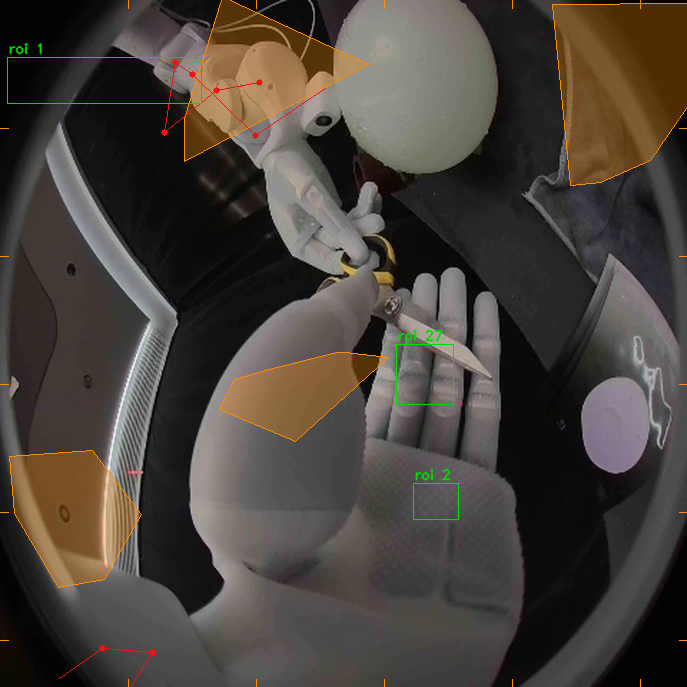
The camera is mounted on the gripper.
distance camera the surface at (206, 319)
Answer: 100.0 cm
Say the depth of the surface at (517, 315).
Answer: 20.3 cm
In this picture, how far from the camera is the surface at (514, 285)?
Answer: 19.5 cm
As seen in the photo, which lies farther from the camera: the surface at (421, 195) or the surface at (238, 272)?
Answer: the surface at (238, 272)
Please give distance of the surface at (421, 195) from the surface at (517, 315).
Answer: 26.7 cm
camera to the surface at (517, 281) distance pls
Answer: 18.7 cm
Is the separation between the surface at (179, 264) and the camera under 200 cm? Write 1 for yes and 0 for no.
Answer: 1
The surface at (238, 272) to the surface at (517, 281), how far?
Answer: 128.3 cm
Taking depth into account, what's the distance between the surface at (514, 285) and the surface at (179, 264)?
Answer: 153.1 cm
